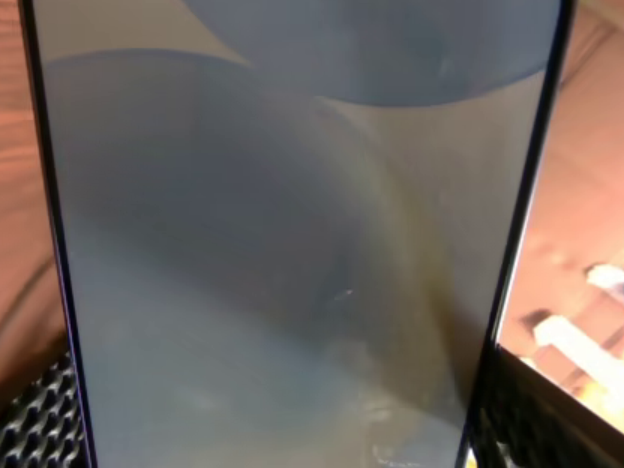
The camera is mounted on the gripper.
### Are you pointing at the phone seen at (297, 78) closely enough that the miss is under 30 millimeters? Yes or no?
no

